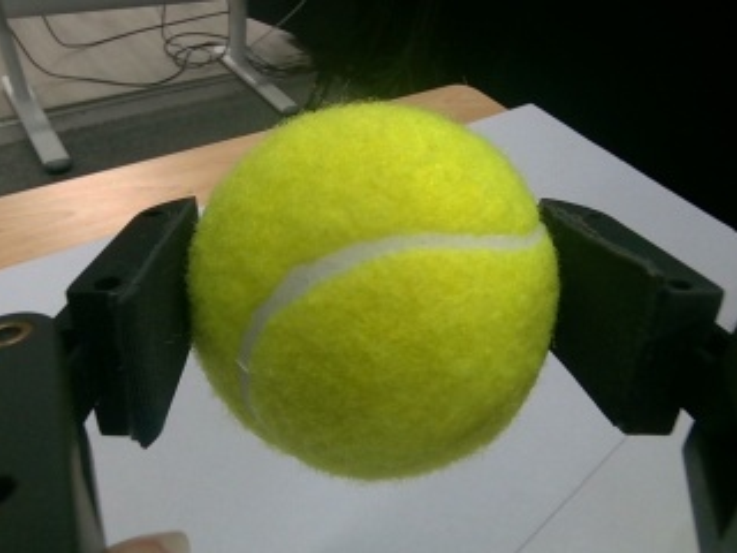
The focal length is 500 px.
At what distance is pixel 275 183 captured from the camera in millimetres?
83

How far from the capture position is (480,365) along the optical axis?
82 millimetres

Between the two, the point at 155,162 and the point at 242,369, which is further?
the point at 155,162

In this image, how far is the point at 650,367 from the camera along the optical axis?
84 millimetres

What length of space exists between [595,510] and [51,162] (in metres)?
1.541

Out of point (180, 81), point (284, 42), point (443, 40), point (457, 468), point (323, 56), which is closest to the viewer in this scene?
point (457, 468)

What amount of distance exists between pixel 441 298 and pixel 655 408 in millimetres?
42

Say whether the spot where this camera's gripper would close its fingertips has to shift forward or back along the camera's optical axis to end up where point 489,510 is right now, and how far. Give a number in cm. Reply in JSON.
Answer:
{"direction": "forward", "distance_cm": 15.3}

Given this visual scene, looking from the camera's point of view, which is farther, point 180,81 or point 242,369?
point 180,81

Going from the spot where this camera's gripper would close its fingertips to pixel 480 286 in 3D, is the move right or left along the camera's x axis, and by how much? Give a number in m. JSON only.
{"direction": "right", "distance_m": 0.020}

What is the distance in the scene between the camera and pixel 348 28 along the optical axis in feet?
5.931

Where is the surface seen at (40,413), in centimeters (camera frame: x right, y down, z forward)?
(-3.9, 1.6, 5.7)

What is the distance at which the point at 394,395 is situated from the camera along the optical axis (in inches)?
3.15

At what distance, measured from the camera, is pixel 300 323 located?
0.079m

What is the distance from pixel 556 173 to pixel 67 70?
1908 millimetres

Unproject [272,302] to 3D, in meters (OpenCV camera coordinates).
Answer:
(-0.016, 0.004, 0.081)

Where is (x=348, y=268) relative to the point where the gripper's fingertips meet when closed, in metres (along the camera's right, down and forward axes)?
(0.000, 0.003, -0.031)

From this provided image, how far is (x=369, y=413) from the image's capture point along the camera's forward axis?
8.1 cm

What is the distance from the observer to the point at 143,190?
1.337ft

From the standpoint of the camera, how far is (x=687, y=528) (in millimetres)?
279

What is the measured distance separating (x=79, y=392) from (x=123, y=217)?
0.348m

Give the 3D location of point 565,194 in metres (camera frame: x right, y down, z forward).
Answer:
(0.187, -0.078, 0.489)

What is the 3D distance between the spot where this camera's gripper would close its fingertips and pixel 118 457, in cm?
19.9

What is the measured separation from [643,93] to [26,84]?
5.646ft

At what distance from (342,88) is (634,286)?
2.108 m

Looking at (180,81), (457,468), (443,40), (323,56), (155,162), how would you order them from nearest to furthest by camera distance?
(457,468) → (155,162) → (443,40) → (180,81) → (323,56)
